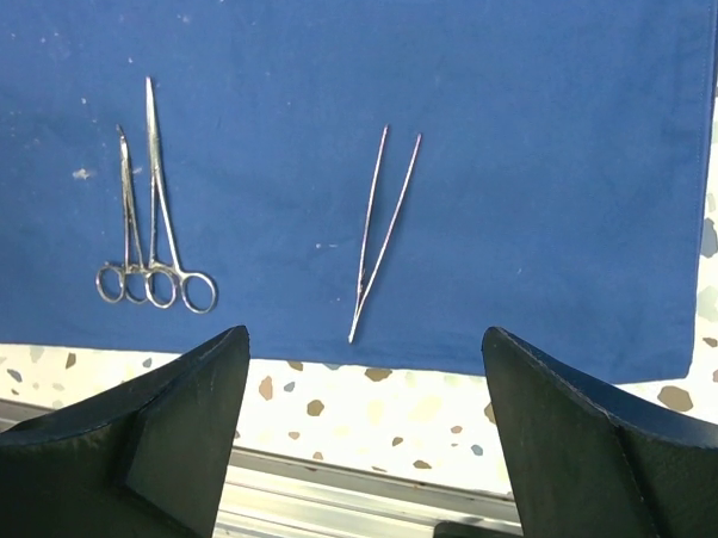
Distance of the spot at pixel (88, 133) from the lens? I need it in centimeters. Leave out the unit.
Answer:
32.3
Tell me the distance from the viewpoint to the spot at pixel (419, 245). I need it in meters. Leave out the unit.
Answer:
0.288
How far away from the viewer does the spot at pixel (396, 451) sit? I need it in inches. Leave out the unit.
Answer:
13.3
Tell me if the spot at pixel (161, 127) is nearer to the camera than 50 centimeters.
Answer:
Yes.
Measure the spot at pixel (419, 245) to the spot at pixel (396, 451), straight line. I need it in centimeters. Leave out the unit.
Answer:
15.5
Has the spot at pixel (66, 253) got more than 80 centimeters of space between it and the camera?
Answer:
No.
